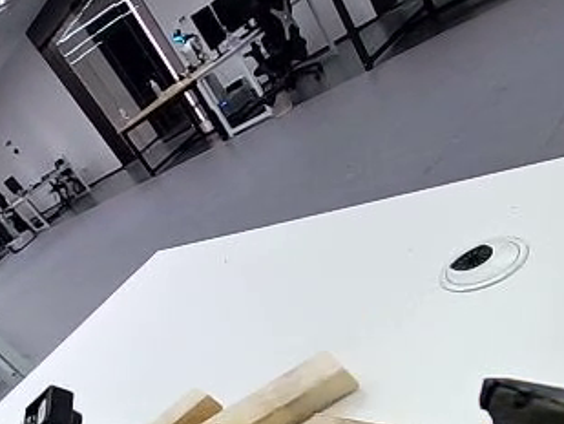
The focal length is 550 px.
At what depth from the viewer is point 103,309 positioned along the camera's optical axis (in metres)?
0.812

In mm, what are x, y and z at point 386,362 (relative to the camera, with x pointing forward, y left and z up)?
(353, -68, -97)

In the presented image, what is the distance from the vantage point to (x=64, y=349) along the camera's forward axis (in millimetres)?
765

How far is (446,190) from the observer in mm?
514

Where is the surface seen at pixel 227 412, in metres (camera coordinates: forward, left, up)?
(0.374, 0.038, -0.141)

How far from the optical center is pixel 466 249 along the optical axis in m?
0.419

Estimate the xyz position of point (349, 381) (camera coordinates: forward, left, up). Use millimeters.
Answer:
(347, -44, -108)

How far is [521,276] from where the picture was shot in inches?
14.02

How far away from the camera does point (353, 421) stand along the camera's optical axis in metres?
0.307

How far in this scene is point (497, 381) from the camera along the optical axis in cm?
9.2

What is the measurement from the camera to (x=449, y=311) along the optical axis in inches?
14.39

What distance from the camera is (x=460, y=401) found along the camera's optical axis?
278mm
